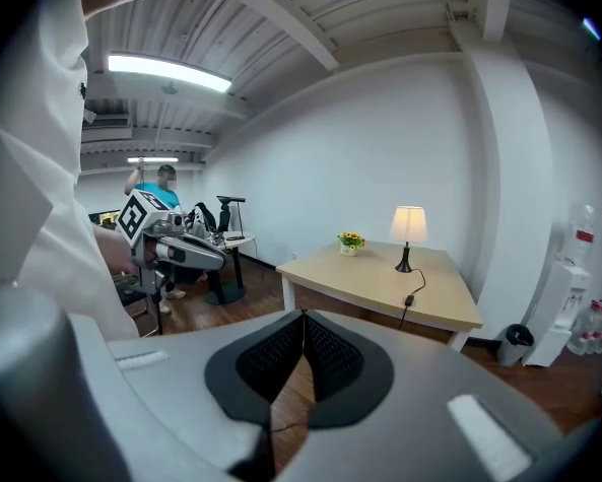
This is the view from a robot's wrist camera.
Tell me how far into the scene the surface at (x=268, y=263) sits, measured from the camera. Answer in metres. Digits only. 2.46
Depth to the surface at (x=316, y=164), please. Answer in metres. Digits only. 1.58
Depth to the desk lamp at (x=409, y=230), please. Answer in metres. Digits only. 0.63
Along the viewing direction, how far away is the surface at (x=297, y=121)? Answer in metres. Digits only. 1.59
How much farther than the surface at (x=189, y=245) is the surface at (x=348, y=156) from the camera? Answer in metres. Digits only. 1.14
